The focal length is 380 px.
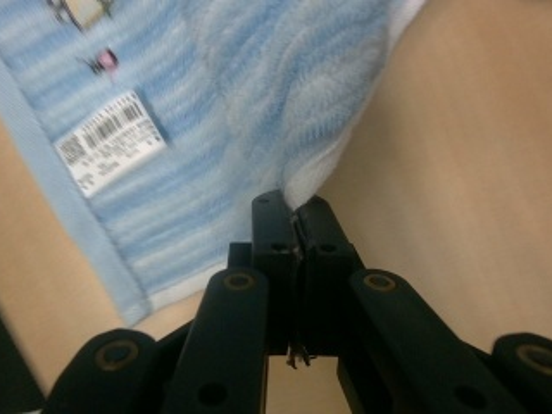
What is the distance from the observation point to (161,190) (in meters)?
0.158

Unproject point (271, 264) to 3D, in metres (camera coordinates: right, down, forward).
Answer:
(-0.001, 0.012, 0.079)

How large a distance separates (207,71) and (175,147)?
0.034 meters

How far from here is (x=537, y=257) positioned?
0.177 metres

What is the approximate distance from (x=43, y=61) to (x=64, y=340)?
12.0 centimetres

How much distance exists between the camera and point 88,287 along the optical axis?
15.6cm

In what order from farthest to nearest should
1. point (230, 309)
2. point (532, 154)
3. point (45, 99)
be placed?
point (532, 154)
point (45, 99)
point (230, 309)

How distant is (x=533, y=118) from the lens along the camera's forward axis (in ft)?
0.573

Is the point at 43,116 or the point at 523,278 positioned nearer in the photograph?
the point at 43,116

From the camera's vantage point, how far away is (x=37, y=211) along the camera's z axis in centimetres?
15.2

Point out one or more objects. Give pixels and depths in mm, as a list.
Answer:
- label (109,142): 153 mm

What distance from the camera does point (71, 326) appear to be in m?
0.156

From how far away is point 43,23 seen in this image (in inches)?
5.86

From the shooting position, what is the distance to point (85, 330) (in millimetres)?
157

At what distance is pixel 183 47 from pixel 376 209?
0.352 ft

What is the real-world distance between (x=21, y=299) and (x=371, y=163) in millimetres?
163

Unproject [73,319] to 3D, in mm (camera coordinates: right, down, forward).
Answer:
(-88, 49, 156)
